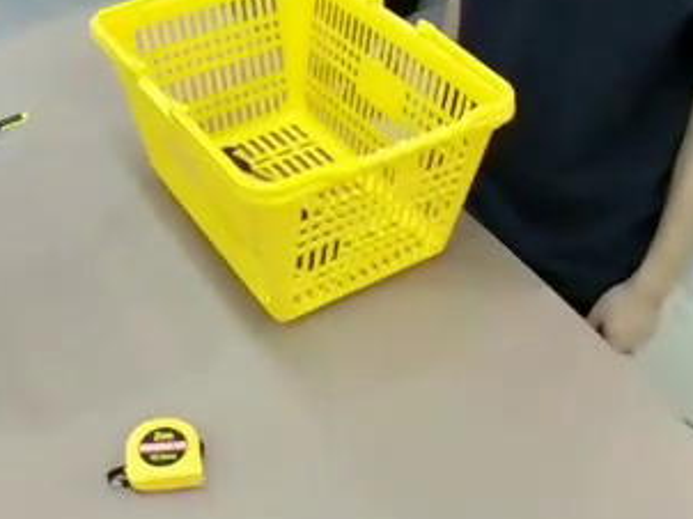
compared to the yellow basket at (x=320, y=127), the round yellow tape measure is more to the left in this shot.
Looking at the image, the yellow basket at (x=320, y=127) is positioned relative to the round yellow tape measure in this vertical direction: up.
